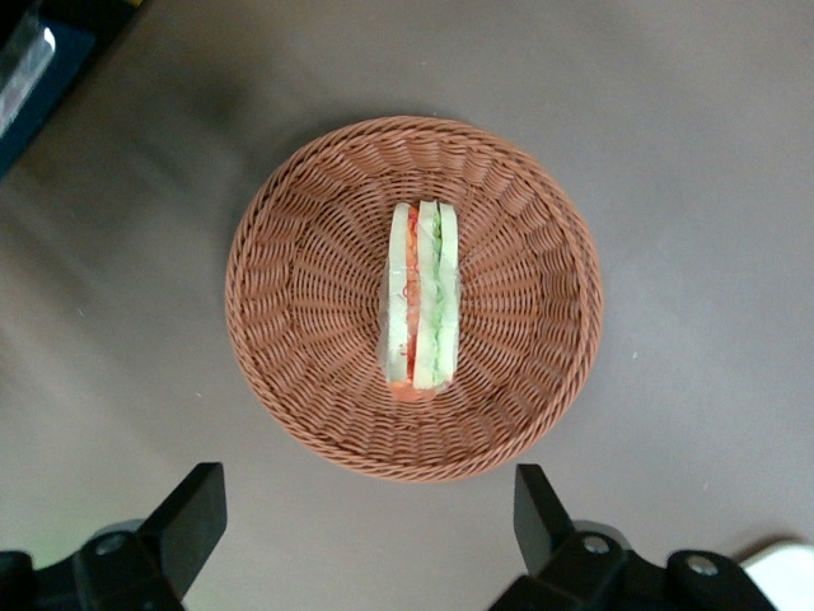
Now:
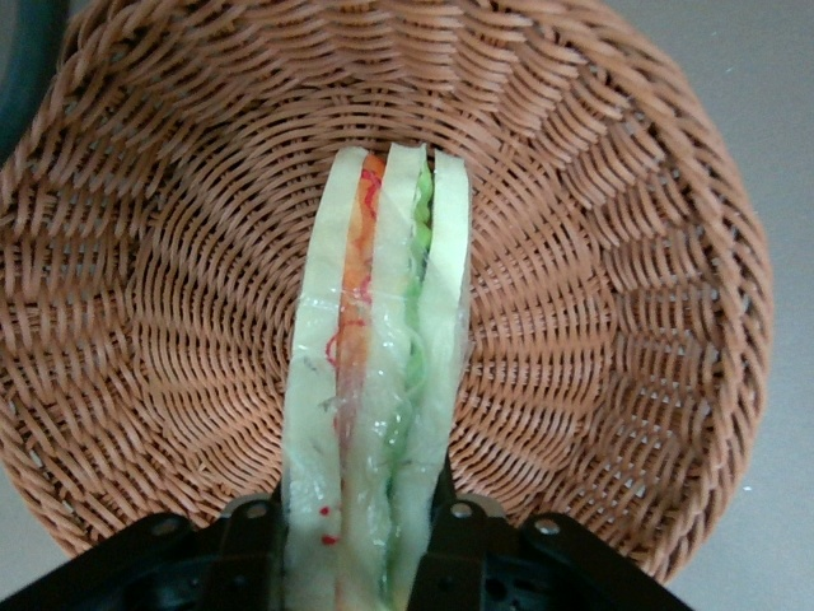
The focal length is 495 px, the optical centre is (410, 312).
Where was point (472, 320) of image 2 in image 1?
[464, 278]
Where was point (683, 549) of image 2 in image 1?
[580, 372]
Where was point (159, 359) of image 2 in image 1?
[308, 323]
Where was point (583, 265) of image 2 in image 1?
[517, 244]
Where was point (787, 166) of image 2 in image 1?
[614, 180]
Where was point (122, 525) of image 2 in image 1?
[302, 408]
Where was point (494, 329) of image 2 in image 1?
[476, 282]
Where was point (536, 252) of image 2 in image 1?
[492, 241]
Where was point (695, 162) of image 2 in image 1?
[545, 193]
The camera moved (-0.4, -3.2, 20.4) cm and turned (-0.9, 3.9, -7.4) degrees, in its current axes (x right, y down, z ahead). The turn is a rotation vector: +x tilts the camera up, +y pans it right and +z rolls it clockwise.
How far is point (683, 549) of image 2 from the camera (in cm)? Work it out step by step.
Match in image 1: (580, 372)
Lens distortion: small
Without the rotation = (580, 372) rotated by (0.9, -3.9, 7.4) degrees = (535, 382)
Parallax in y = 382 - 549 = -167 px
Pixels from centre = 382 - 312 = 70 px
Depth = (focal length * move down - pixels from centre * move ahead) / parallax = (495 * (-3.2) - 70 * 20.4) / (-167) = (-1584 - 1428) / (-167) = -3012 / (-167) = 18.0 cm
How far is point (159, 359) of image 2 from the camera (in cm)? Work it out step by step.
Match in image 1: (308, 323)
Lens distortion: small
Without the rotation = (308, 323) rotated by (0.9, -3.9, 7.4) degrees = (272, 300)
Parallax in x = 272 - 159 = 113 px
Pixels from centre = 272 - 410 = -138 px
Depth = (focal length * move right - pixels from centre * move ahead) / parallax = (495 * (-0.4) - (-138) * 20.4) / 113 = (-198 - (-2815.2)) / 113 = 2617.2 / 113 = 23.2 cm
